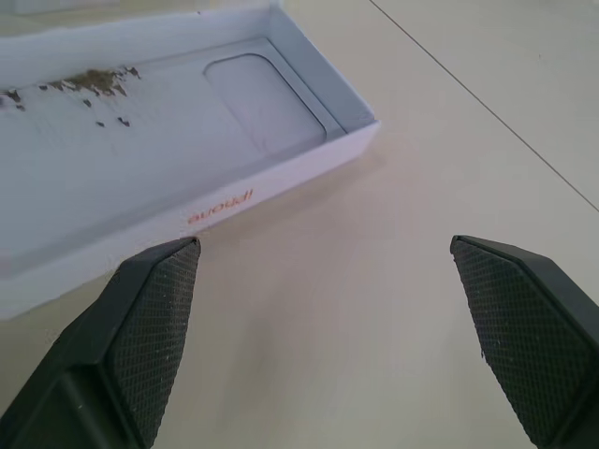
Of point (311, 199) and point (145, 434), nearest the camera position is point (145, 434).
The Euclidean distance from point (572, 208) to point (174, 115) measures 0.280 metres.
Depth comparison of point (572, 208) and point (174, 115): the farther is point (572, 208).
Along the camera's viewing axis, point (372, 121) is 0.211 metres out.
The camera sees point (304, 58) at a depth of 0.233 metres.
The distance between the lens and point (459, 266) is 0.099 metres.
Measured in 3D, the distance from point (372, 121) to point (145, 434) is 0.188 metres.
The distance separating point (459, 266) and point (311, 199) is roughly 0.112 metres.
